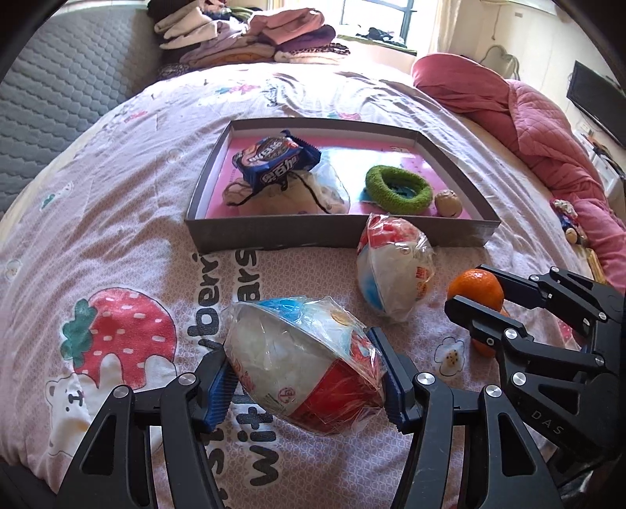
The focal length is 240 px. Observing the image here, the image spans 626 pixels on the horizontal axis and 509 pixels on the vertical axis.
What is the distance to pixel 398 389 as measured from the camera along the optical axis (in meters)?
0.073

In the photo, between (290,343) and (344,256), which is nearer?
(290,343)

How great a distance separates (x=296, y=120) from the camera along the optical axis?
0.307 m

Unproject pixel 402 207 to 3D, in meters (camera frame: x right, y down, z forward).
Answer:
(0.088, -0.058, 0.211)

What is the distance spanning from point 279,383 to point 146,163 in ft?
1.107

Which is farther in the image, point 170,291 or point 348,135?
point 348,135

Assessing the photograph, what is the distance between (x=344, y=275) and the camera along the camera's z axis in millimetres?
179

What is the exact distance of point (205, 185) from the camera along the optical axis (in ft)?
0.678

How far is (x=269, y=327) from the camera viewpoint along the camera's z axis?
77 mm

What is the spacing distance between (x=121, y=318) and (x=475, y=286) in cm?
24.1

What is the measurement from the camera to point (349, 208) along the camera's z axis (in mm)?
211

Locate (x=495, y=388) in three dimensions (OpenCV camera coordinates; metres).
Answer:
(0.068, 0.044, 0.061)

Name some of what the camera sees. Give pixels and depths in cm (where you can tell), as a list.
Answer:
- green ring [399,189]
- small round toy [448,201]: 20.9 cm
- red quilt [547,130]
- crumpled bag [297,195]: 18.1 cm
- blue snack packet [274,159]: 18.2 cm
- plastic-wrapped noodle bowl [302,364]: 7.0 cm

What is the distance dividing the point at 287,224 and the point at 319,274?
0.140 feet

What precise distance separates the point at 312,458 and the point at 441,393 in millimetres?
89

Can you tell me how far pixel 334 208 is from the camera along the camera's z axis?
0.192 m

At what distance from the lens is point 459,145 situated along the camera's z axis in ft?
1.315
